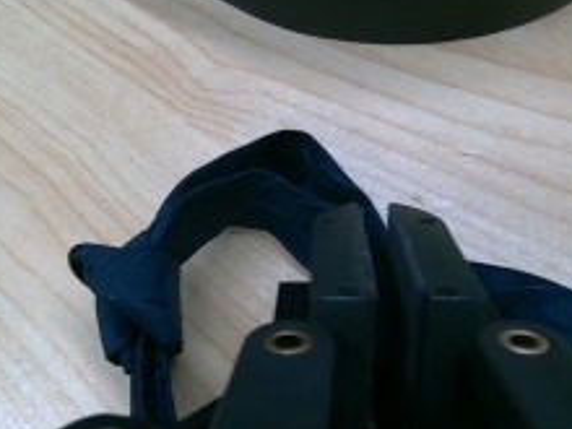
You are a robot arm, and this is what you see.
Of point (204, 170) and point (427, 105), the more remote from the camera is point (427, 105).
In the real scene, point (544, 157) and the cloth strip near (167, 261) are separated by 0.08 m, point to point.
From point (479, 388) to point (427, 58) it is 0.10 m.
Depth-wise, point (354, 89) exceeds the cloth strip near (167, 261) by 0.04 m.
